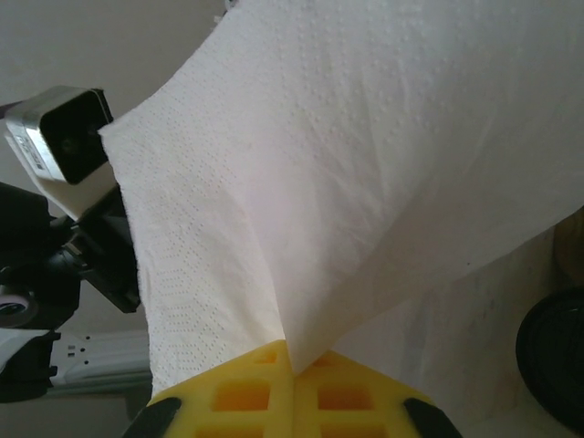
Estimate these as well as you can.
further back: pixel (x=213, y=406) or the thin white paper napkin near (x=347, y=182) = thin white paper napkin near (x=347, y=182)
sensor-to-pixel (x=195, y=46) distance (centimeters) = 78.2
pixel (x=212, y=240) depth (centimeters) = 11.5
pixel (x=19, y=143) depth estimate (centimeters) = 19.5
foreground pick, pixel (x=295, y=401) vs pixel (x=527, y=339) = pixel (x=295, y=401)
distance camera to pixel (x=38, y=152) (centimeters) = 19.3
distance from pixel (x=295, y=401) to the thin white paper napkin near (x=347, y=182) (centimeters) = 5.8
